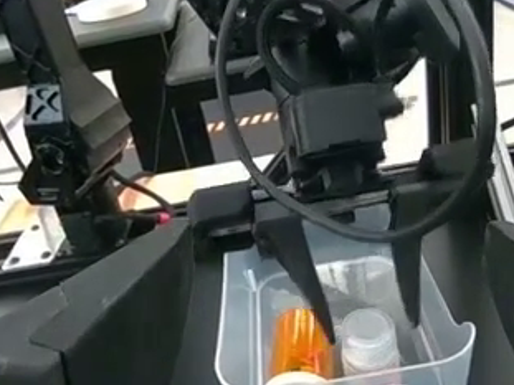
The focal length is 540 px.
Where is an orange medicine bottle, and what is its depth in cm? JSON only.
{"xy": [298, 344], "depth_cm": 33.3}
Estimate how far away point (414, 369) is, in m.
0.275
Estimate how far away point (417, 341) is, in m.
0.364
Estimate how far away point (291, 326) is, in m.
0.350
